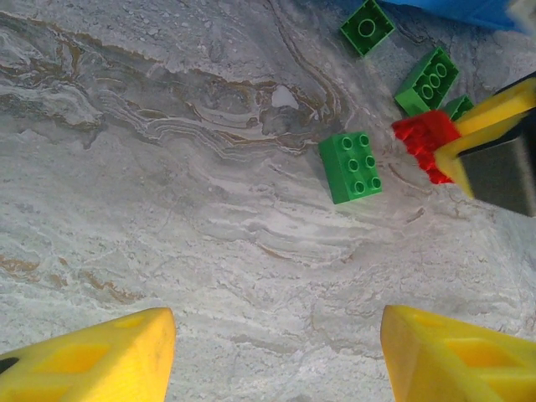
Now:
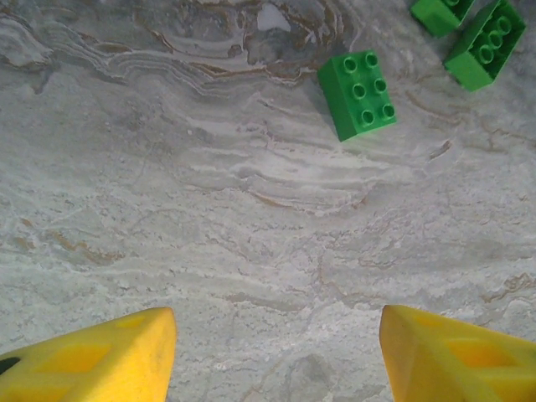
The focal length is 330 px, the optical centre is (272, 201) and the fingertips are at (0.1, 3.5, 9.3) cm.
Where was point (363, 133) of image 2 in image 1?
[354, 199]
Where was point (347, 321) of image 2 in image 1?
[333, 364]
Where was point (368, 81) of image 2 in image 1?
[361, 157]
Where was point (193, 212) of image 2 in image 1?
[207, 259]
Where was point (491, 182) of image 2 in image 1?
[456, 244]
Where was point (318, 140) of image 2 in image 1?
[316, 202]
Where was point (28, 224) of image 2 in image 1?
[64, 263]
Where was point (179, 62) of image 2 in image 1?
[206, 129]
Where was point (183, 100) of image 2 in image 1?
[207, 161]
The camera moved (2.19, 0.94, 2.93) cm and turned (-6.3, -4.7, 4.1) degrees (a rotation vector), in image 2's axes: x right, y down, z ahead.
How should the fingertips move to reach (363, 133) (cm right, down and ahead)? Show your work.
In image 1: (354, 199)
Lens distortion: small
Without the rotation = (354, 199) rotated by (6.3, 4.7, -4.1) degrees = (382, 155)
Shift in y = 155 - 133 = 22 px
Pixels from centre = 155 - 201 = -46 px
Depth = (focal length · move down - pixels from centre · move ahead) / shift = (330 · 0.94 - (-46) · 2.93) / 22 = (310.2 - (-134.78)) / 22 = 444.98 / 22 = 20.2 cm
Right of the camera = (x - centre x) · depth / focal length = (363 - 272) · 20.2 / 330 = 5.6 cm
Down from the camera = (y - centre y) · depth / focal length = (133 - 201) · 20.2 / 330 = -4.2 cm
From the fingertips = (right, down, depth) - fingertips = (5.6, -4.2, 20.2) - (0.1, 3.5, 9.3) = (5.5, -7.7, 10.9) cm
Would the fingertips close on that exact spot? no
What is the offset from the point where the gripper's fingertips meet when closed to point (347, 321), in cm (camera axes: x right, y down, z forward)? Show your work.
In image 1: (333, 364)
Lens distortion: small
Without the rotation = (333, 364) rotated by (6.3, 4.7, -4.1) degrees = (368, 318)
Shift in x = 368 - 347 = 21 px
Pixels from centre = 368 - 272 = 96 px
Depth = (focal length · move right - pixels from centre · move ahead) / shift = (330 · 2.19 - 96 · 2.93) / 21 = (722.7 - 281.28) / 21 = 441.42 / 21 = 21.0 cm
Right of the camera = (x - centre x) · depth / focal length = (347 - 272) · 21.0 / 330 = 4.8 cm
Down from the camera = (y - centre y) · depth / focal length = (321 - 201) · 21.0 / 330 = 7.6 cm
From the fingertips = (right, down, depth) - fingertips = (4.8, 7.6, 21.0) - (0.1, 3.5, 9.3) = (4.7, 4.1, 11.7) cm
Would the fingertips close on that exact spot? no
